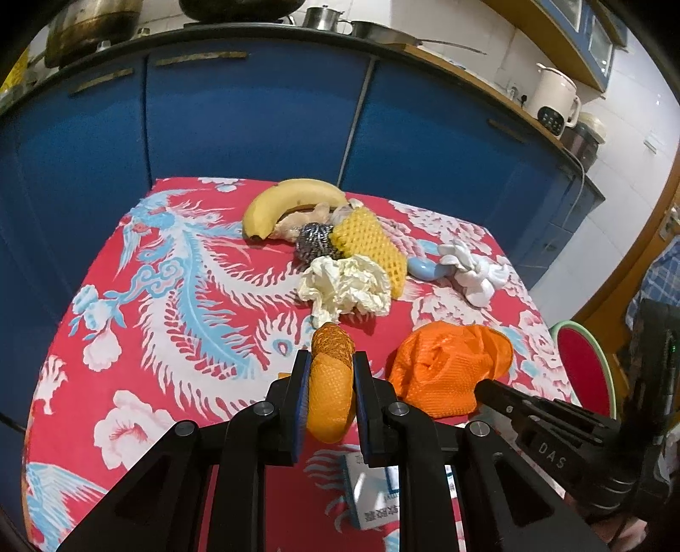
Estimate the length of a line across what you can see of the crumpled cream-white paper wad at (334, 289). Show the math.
True size ≈ 7.3 cm
Opposite edges: (297, 297), (389, 279)
Apparent size = √((389 - 297)² + (297 - 279)²) = 94 px
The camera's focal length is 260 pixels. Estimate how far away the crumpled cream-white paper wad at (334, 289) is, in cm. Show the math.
Depth = focal length × true size / apparent size = 260 × 7.3 / 94 = 20.2 cm
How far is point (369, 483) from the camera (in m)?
0.117
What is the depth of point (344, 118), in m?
0.396
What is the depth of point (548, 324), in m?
1.080
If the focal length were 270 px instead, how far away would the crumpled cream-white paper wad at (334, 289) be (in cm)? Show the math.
Depth = focal length × true size / apparent size = 270 × 7.3 / 94 = 21.0 cm
